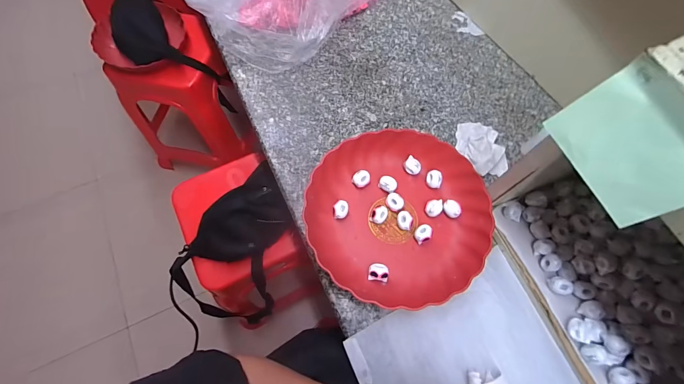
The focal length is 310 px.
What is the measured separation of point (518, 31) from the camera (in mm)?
578

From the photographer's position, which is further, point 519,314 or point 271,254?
point 271,254

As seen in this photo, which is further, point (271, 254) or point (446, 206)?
point (271, 254)

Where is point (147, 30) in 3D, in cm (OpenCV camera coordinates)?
(-51.9, -43.0, 82.5)

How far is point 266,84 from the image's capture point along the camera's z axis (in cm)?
54.7

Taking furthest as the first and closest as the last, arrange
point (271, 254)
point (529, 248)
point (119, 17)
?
point (119, 17), point (271, 254), point (529, 248)

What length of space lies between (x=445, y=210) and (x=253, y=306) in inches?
30.37

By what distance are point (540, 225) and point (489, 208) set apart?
8.2 centimetres

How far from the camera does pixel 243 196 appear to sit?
640mm

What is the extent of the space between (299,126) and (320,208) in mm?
161

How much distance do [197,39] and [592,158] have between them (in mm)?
1031

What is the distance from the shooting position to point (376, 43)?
594 mm

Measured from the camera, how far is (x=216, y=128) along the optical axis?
1.05 m

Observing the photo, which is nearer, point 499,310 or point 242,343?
point 499,310

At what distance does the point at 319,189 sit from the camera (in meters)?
0.43

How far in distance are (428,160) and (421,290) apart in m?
0.19

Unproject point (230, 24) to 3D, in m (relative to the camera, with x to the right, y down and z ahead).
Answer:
(-0.198, -0.299, 0.551)

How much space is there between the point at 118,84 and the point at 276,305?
856 millimetres

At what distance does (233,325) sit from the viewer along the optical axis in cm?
113.0

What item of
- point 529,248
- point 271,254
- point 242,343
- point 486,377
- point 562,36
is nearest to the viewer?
point 486,377

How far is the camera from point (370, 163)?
18.60 inches

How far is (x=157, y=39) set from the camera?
32.92 inches

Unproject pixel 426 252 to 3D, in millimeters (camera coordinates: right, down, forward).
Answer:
(119, 84, 433)
